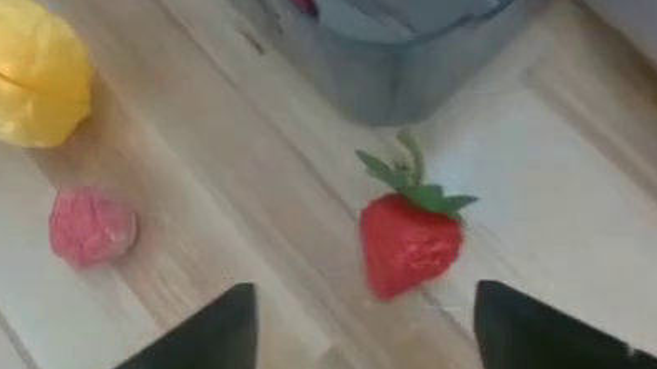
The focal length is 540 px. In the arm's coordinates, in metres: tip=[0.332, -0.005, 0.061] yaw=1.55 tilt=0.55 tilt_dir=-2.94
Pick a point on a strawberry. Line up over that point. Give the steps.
Strawberry: at (413, 233)
Going straight down, the gripper lands at: (377, 303)
Offset right in the image ~ 0.012 m
Offset up in the image ~ 0.021 m
Image right, in the arm's axes = (cos(yaw), sin(yaw)) = (cos(1.55), sin(1.55)) = (0.021, 1.000)
Image up, in the arm's axes = (-sin(yaw), cos(yaw)) = (-1.000, 0.021)
Move = offset right * image right + offset up * image up = 0.012 * (0.021, 1.000) + 0.021 * (-1.000, 0.021) = (-0.021, 0.012) m
Target = tip + move = (0.332, -0.005) + (-0.021, 0.012) = (0.311, 0.007) m
Distance to move = sqrt((-0.021)**2 + 0.012**2) = 0.024 m
Lined up to begin with (within 0.02 m)? 0.024 >= 0.02, so no
